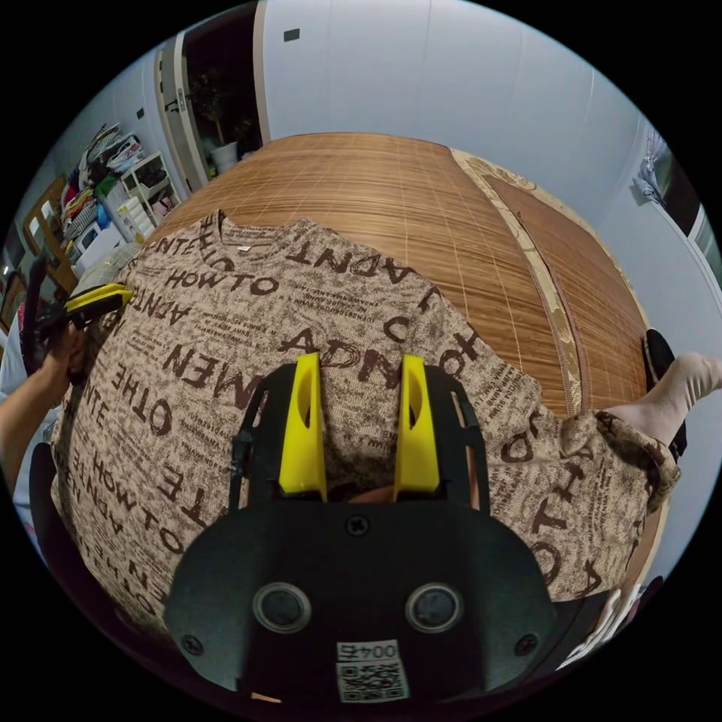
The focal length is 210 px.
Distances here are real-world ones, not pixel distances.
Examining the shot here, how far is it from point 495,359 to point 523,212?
25.39 inches

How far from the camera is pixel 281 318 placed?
0.221 metres

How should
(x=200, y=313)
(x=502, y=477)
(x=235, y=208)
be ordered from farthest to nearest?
1. (x=235, y=208)
2. (x=200, y=313)
3. (x=502, y=477)

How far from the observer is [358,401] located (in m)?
0.191

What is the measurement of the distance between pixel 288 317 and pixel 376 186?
0.401 meters

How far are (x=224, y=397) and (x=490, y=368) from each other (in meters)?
0.285

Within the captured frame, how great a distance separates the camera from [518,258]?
1.016ft

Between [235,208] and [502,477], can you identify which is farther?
[235,208]

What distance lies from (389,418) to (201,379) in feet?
0.664

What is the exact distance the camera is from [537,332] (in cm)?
23.9

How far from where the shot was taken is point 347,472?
0.165m

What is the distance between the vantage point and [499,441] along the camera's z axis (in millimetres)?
176

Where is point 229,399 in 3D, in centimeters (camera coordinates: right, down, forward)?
(-13.3, 3.3, 18.5)

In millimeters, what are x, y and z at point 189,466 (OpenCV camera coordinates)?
(-175, 101, 155)

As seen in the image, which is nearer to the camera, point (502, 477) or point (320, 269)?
point (502, 477)

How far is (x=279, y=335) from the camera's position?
0.213 m

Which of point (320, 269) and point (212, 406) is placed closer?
point (212, 406)

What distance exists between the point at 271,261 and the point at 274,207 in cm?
18.6

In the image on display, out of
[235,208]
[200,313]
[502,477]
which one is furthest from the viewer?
[235,208]

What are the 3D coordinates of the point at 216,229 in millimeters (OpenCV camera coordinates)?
(-264, -250, 279)

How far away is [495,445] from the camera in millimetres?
174

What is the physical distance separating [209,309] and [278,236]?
14.4 cm

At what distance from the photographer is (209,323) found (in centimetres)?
21.6
